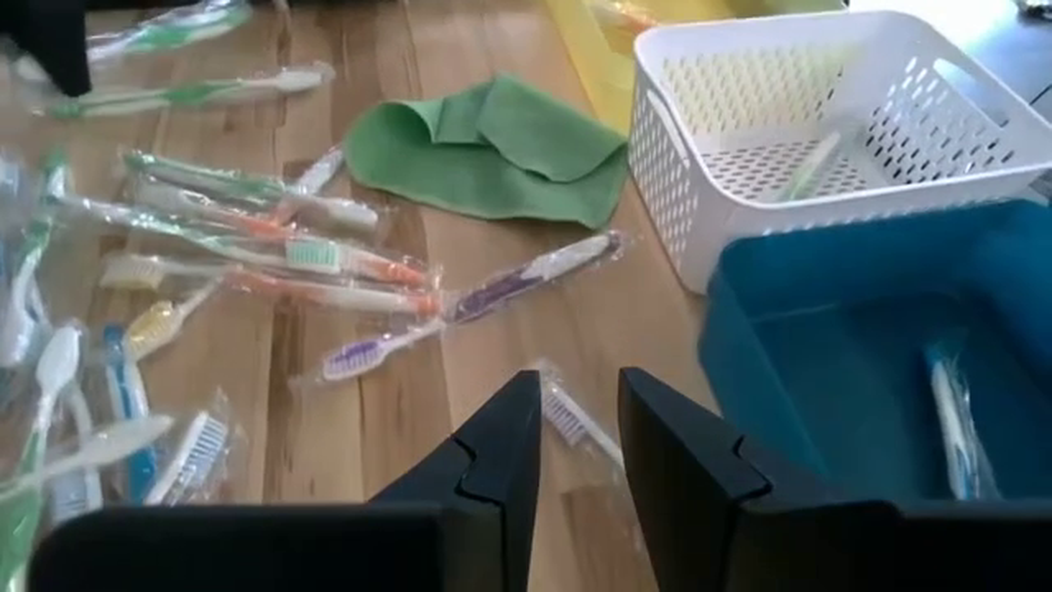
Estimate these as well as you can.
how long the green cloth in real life Estimated 17.4cm.
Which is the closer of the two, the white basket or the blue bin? the blue bin
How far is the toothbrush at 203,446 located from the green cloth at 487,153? About 23.5cm apart.
